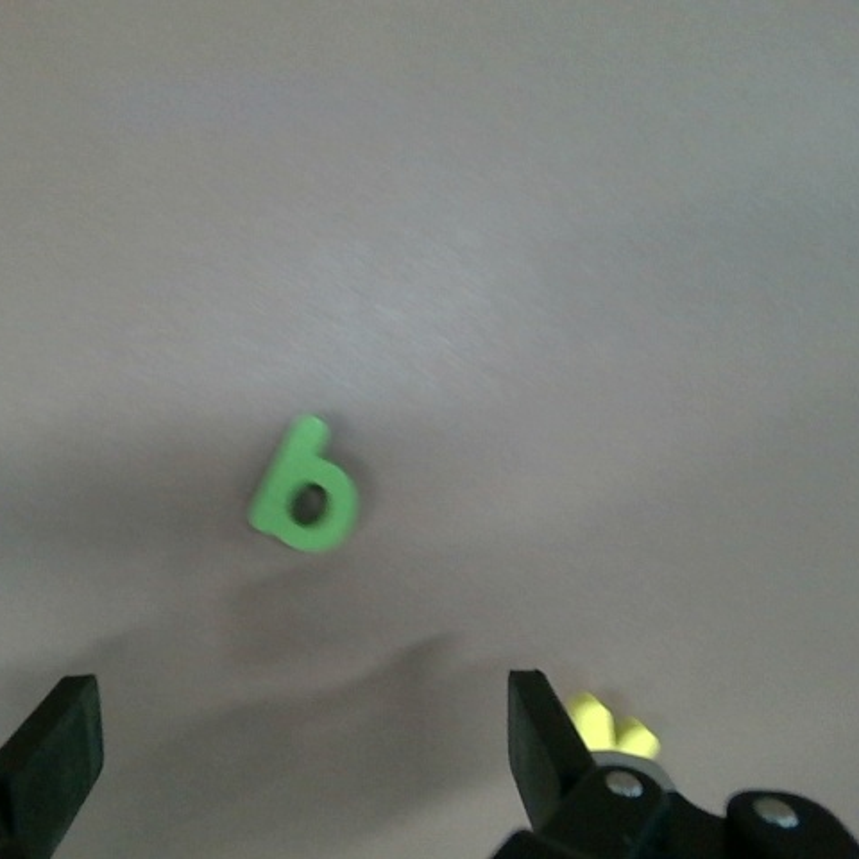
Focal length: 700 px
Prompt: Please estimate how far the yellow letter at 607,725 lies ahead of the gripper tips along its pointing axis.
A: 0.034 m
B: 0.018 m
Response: B: 0.018 m

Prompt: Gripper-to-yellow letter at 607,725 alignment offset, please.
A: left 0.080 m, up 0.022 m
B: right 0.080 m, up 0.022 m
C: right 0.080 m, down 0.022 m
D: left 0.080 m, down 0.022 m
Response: C: right 0.080 m, down 0.022 m

